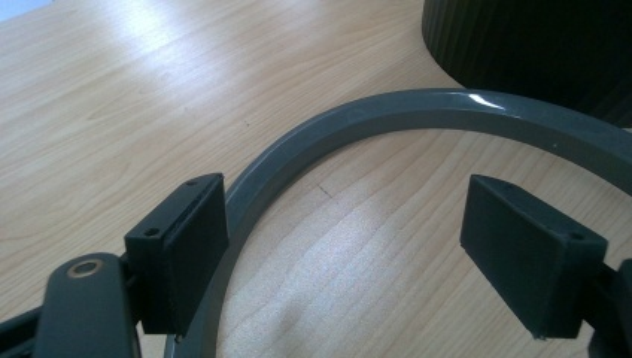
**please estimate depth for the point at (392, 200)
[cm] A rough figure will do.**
The depth is 18 centimetres.

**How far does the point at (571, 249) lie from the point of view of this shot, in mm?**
It's 62 millimetres away.

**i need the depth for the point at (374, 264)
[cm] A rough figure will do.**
I'd estimate 16 centimetres.

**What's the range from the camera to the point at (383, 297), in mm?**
Maybe 149 millimetres.

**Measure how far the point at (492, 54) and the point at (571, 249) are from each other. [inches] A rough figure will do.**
The distance is about 7 inches.

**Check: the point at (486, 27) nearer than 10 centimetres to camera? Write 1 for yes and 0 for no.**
0

